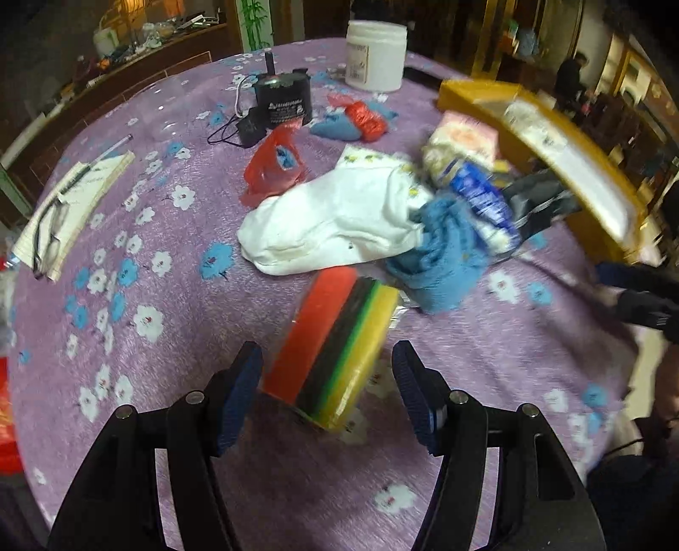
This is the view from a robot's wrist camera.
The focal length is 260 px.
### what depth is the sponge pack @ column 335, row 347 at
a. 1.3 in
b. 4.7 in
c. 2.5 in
b

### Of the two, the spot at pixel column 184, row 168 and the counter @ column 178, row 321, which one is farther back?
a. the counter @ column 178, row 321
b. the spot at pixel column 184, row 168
b

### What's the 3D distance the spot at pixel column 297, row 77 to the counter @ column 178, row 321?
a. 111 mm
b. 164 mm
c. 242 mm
c

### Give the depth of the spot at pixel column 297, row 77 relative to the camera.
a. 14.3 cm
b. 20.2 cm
b

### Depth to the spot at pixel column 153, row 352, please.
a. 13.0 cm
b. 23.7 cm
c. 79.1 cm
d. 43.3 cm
a

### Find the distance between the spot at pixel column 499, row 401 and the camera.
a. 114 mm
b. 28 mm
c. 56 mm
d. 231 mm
a

